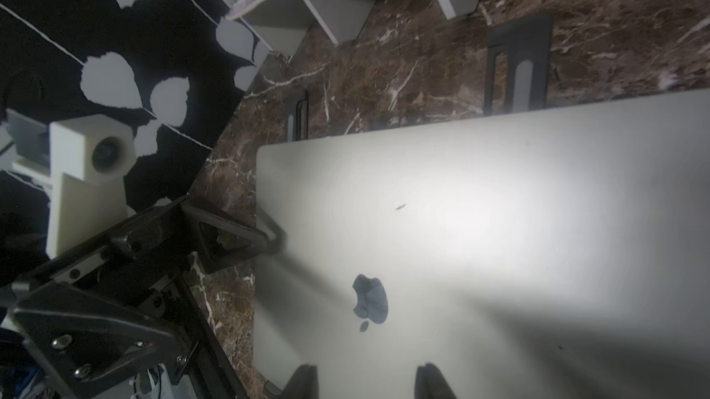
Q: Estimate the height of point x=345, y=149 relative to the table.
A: approximately 103 millimetres
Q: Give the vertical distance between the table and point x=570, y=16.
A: approximately 0 millimetres
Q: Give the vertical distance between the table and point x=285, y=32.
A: approximately 38 millimetres
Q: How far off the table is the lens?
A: approximately 223 millimetres
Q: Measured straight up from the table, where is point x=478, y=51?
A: approximately 0 millimetres
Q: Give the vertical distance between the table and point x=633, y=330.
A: approximately 75 millimetres
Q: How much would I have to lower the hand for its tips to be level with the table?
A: approximately 134 millimetres
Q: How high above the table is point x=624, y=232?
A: approximately 89 millimetres
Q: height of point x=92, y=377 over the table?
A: approximately 163 millimetres
